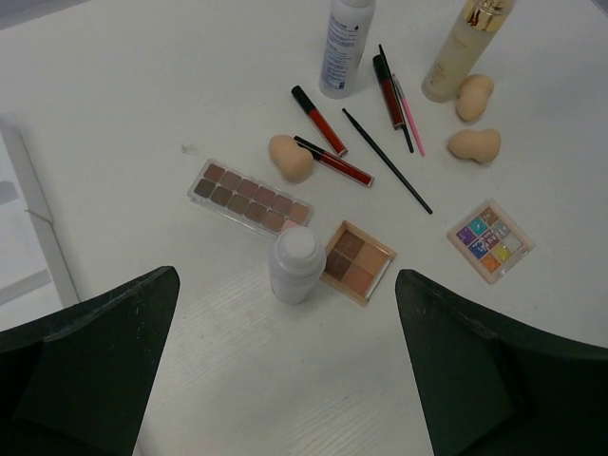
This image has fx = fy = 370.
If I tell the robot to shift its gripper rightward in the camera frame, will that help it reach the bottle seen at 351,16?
yes

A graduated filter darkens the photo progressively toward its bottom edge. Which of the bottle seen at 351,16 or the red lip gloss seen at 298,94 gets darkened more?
the red lip gloss

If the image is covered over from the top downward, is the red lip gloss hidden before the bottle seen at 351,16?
no

